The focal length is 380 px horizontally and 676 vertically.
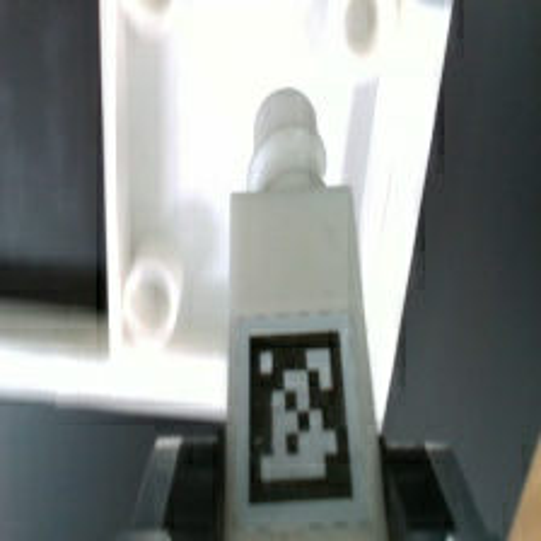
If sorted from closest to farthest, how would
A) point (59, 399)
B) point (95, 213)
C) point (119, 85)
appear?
point (119, 85) → point (95, 213) → point (59, 399)

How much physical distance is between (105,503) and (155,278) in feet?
0.462

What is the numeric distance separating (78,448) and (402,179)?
26.8 cm

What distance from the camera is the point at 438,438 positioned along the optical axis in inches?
12.64

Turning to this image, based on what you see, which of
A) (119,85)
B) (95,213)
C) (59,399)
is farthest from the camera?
(59,399)

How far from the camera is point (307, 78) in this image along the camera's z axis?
0.775 ft

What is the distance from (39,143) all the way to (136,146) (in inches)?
2.36

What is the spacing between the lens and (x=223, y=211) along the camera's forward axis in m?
0.255

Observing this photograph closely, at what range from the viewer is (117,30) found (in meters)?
0.215

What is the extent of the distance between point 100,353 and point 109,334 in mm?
21

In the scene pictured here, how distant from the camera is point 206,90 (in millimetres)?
235

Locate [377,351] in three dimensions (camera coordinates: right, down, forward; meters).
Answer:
(0.070, 0.033, 0.260)

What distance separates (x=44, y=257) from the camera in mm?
259

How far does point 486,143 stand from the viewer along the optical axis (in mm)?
257

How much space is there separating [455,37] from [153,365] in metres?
0.228

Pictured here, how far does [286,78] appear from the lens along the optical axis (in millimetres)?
236

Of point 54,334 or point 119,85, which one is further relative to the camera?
point 54,334

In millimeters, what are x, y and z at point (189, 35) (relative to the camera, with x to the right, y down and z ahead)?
(-50, -77, 225)

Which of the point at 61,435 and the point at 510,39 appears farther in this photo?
the point at 61,435

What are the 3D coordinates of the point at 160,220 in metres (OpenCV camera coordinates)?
(-0.076, -0.017, 0.254)

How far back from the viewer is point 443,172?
0.260 meters

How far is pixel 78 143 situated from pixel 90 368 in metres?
0.088

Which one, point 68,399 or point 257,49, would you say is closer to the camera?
point 257,49
